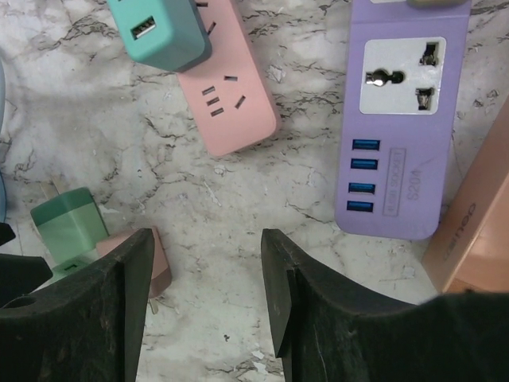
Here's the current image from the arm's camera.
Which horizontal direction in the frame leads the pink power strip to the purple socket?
right
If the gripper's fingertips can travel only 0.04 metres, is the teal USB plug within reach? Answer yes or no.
no
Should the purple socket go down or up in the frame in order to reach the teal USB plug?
up
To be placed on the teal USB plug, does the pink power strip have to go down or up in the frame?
up
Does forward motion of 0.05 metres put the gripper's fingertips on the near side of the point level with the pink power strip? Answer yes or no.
yes
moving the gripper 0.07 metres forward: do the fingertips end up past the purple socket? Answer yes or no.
yes
